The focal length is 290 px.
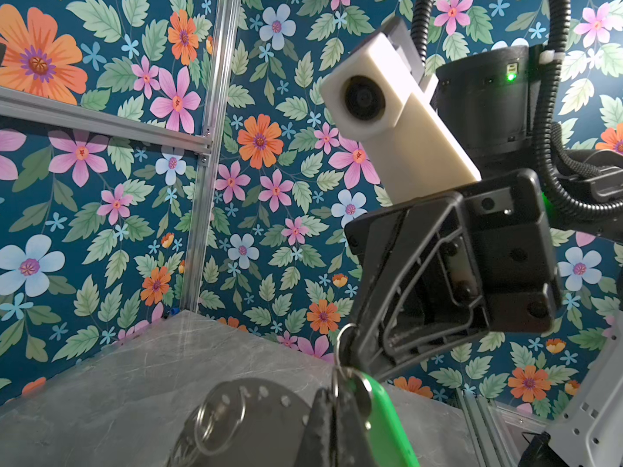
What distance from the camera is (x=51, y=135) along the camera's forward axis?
45.3cm

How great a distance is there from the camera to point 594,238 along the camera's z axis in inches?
21.98

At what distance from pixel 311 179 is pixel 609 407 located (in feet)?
2.022

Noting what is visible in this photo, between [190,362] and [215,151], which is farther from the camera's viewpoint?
[215,151]

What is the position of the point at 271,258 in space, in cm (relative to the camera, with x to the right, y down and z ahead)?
(-10.3, 6.2, 77.1)

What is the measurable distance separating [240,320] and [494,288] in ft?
2.515

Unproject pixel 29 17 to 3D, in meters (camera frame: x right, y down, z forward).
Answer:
(-0.346, -0.251, 0.398)

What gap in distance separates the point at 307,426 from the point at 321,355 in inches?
29.15

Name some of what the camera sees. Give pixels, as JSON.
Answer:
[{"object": "keyring", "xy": [220, 420]}]

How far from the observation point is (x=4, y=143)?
408 mm

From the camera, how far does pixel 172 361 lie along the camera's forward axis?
0.595m

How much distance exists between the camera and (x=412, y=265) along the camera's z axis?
121 millimetres

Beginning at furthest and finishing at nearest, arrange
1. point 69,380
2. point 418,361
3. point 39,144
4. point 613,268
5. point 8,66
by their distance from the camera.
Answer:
point 613,268 > point 69,380 > point 39,144 > point 8,66 > point 418,361

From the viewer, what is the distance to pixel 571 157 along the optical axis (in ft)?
0.677

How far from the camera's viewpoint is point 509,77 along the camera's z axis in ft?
0.567

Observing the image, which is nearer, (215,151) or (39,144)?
(39,144)

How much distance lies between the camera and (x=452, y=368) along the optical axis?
67.8 cm

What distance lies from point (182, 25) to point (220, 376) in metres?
0.651
